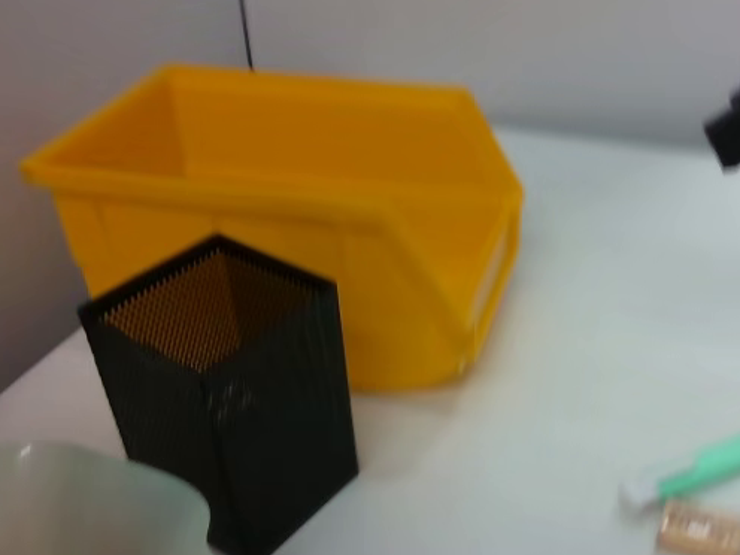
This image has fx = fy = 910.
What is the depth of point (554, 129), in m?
0.749
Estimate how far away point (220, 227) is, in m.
0.422
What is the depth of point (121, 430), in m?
0.379
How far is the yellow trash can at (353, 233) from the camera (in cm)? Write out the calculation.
Actual span ≈ 23.8 cm
Opposite edges: (56, 208), (517, 248)
Span in pixels = √((517 - 56)² + (248 - 208)²) = 463 px
Depth = focal length · actual span / span in pixels = 910 · 23.8 / 463 = 46.8 cm
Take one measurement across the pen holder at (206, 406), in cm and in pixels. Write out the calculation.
Actual span ≈ 12.4 cm
Opposite edges: (173, 258), (309, 517)
Span in pixels = √((309 - 173)² + (517 - 258)²) = 293 px
